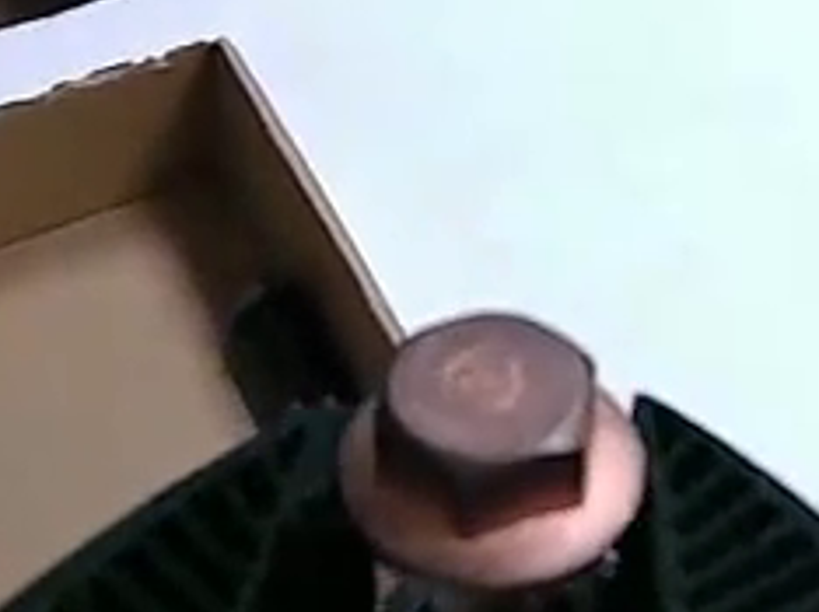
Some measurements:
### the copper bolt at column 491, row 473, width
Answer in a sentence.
I'd say 2.0 centimeters.

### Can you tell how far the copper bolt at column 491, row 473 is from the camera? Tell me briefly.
Roughly 11.1 centimeters from the viewpoint.

